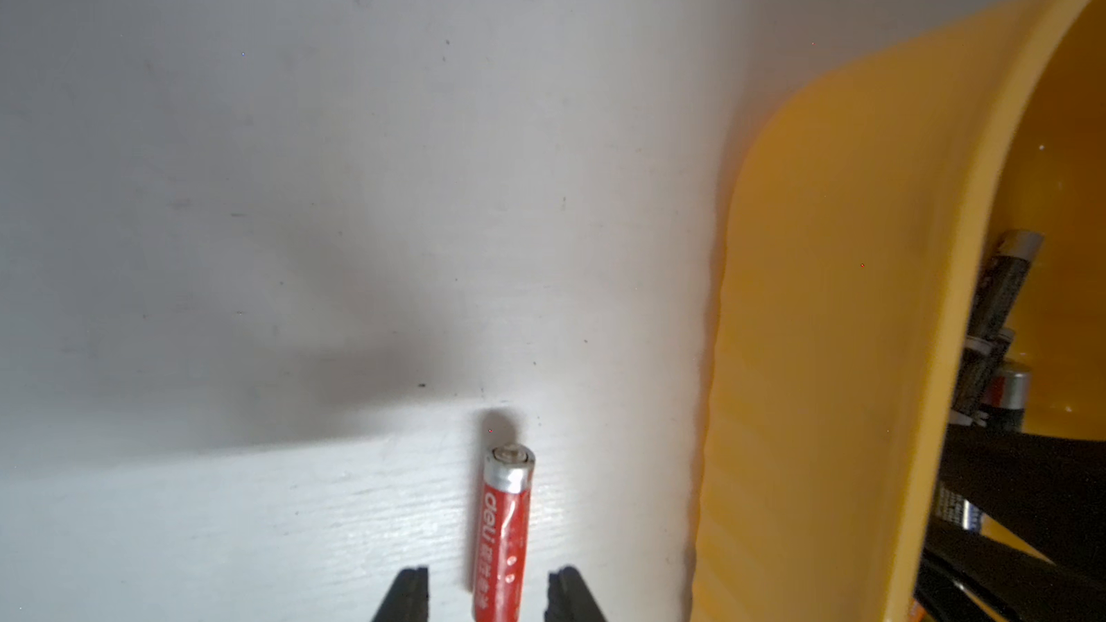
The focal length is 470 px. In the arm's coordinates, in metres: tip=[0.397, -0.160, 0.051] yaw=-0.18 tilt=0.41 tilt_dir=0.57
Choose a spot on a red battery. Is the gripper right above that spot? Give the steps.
Red battery: pixel (509, 464)
Going straight down, the gripper lands at: (453, 493)
Offset right in the picture ≈ 0.012 m
Offset up in the picture ≈ 0.011 m
Picture right, in the arm's axes = (cos(yaw), sin(yaw)) = (cos(-0.18), sin(-0.18)) = (0.984, -0.179)
Picture up, in the arm's axes = (-sin(yaw), cos(yaw)) = (0.179, 0.984)
Move = offset right · picture right + offset up · picture up = 0.012 · (0.984, -0.179) + 0.011 · (0.179, 0.984) = (0.014, 0.009) m
Goal = tip + move = (0.397, -0.160) + (0.014, 0.009) = (0.411, -0.151) m
Distance to move = √(0.014² + 0.009²) = 0.017 m
Lined up (within 0.02 m)? 0.017 < 0.02, so yes
